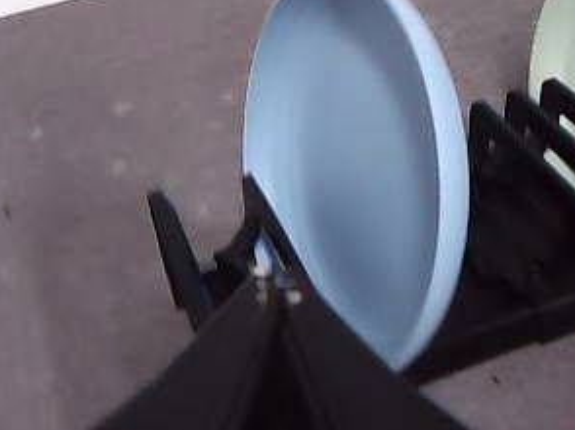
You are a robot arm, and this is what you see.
distance camera the blue plate at column 354, row 157
I need it in m. Roughly is fine.
Answer: 0.44
Which is at less depth: the surface at column 212, row 20 or the surface at column 552, row 182?
Answer: surface at column 552, row 182
Distance of the surface at column 196, row 12 from the lens (m)? Roughly is fine.
Answer: 0.75
From the camera's viewpoint, is the surface at column 24, row 24 closer in than the surface at column 540, row 413? Write 1 for yes and 0 for no.
Answer: 0
Work out whether the rack at column 556, row 215 or the surface at column 292, row 343 is the more distant one.
Answer: rack at column 556, row 215
what is distance of the surface at column 478, row 298 to the camera
I need it in m. Roughly is fine.
Answer: 0.48
Between the rack at column 556, row 215 and the blue plate at column 354, row 157, what's the distance (m)? Roughly is fine.
Answer: 0.11
Can you estimate how far the surface at column 196, row 12 is from the surface at column 24, row 24 (m)? Roughly is fine.
Answer: 0.16
